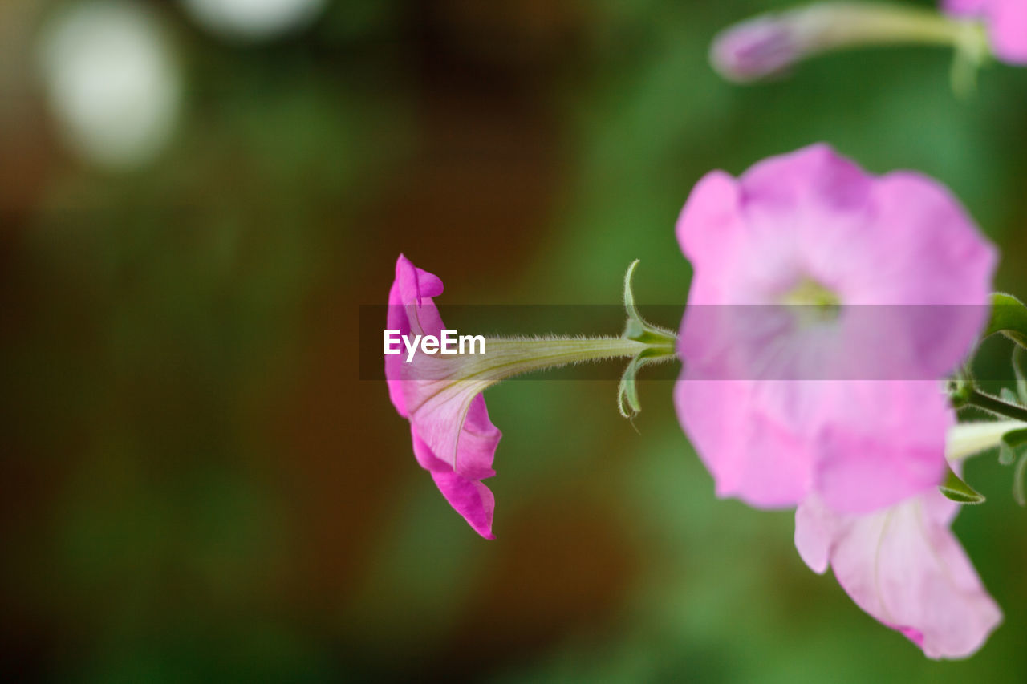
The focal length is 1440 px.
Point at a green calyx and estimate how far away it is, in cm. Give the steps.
Location: (644, 358)
Endpoints: (631, 417), (638, 261)
Span in the image = sqrt((638 - 631)^2 + (417 - 261)^2) = 156 px
Actual span: about 2.6 cm
Depth = focal length * actual span / span in the image = 1440 * 2.6 / 156 = 24.0 cm
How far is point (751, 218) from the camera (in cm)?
19.8
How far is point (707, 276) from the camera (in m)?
0.20
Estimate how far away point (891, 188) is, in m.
0.19
